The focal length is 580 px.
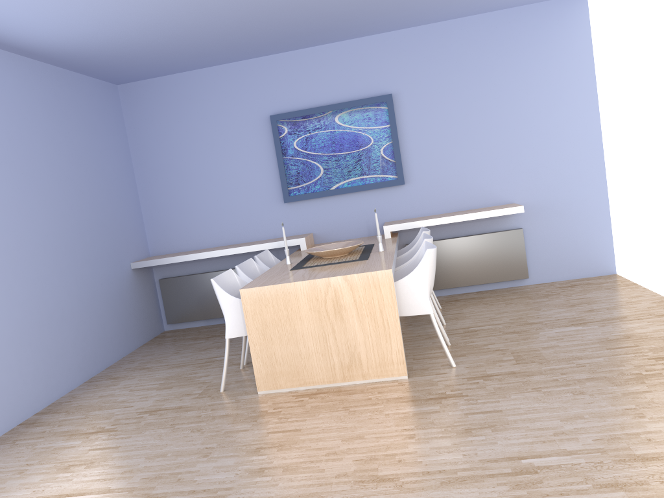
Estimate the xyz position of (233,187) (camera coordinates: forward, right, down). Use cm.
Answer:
(608, -105, -65)

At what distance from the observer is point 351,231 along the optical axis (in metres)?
5.97

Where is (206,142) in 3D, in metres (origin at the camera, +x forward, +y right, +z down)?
(6.05, -1.32, -1.12)

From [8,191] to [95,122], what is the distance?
1564 millimetres

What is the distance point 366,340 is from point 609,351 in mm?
1516

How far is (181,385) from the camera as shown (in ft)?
14.1

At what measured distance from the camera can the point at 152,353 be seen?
214 inches

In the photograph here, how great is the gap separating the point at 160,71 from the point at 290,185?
174cm

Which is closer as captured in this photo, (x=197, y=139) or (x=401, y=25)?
(x=401, y=25)

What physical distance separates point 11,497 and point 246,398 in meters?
1.41

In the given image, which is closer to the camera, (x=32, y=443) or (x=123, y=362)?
(x=32, y=443)

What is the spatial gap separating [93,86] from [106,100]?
24 cm

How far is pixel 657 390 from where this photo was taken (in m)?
2.95

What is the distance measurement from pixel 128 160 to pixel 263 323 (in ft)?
10.6

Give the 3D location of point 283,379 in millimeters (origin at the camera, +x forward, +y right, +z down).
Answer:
(3798, -319, 863)

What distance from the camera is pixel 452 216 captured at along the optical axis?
537 centimetres

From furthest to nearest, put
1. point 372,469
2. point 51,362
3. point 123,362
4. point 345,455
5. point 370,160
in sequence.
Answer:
1. point 370,160
2. point 123,362
3. point 51,362
4. point 345,455
5. point 372,469

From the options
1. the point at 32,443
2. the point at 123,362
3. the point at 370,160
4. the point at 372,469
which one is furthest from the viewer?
the point at 370,160

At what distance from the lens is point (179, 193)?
6.16 m

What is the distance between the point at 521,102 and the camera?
220 inches

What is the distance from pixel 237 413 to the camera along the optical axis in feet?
11.7

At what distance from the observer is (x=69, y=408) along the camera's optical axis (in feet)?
13.7

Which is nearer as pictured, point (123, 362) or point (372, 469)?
point (372, 469)
